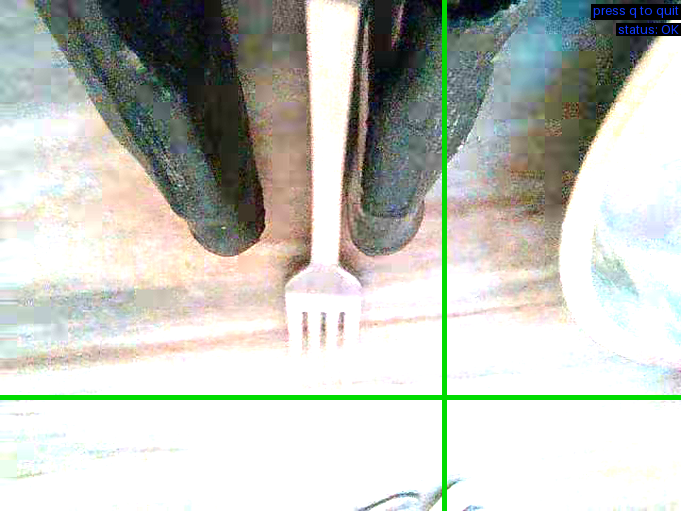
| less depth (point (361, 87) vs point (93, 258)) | Point (361, 87). |
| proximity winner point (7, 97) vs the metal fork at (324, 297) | Point (7, 97). |
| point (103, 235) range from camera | 0.111 m. |
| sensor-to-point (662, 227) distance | 0.115 m. |
